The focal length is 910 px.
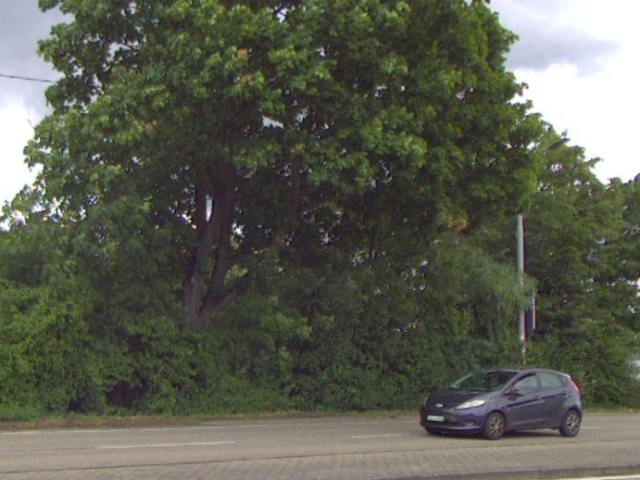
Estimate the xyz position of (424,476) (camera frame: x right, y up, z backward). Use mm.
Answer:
(1287, -2833, -11580)

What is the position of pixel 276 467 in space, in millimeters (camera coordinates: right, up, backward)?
(-512, -2640, -11009)

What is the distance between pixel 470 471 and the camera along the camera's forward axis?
12.1 m

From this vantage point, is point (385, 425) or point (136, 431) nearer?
point (136, 431)

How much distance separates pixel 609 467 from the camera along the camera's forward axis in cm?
1368

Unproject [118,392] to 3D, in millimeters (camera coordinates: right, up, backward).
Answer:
(-4973, -3583, -22053)

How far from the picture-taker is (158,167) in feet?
72.3

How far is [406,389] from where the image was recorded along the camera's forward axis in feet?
91.2

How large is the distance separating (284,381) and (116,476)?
1507cm

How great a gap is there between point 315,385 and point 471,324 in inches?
285

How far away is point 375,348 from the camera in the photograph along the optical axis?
26962 mm

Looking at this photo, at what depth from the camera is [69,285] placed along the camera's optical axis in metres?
19.7

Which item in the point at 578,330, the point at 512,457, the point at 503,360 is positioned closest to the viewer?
the point at 512,457

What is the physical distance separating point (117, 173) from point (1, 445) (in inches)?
368

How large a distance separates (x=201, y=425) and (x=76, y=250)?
189 inches

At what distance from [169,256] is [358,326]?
5.98m

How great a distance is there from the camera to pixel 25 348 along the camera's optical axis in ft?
62.2

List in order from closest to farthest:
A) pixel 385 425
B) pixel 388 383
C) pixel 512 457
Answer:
pixel 512 457, pixel 385 425, pixel 388 383

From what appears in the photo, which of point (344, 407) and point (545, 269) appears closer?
point (344, 407)

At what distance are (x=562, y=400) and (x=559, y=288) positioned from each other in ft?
41.6

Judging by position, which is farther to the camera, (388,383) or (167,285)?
(388,383)

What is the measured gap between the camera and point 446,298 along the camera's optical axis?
1113 inches

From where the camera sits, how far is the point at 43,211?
21.1 metres
